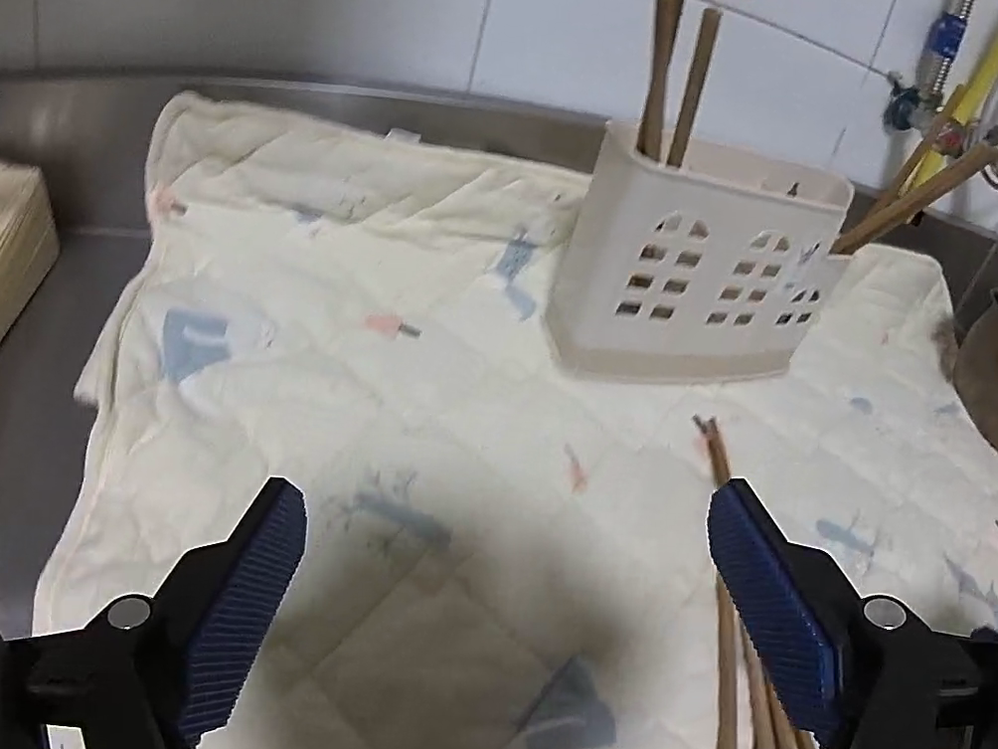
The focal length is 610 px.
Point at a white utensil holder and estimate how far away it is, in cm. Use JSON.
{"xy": [702, 272], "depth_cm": 33.5}
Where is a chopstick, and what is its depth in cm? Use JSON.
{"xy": [713, 16], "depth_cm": 21.4}
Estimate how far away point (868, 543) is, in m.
0.31
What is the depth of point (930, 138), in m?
0.40
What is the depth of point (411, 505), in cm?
27.3
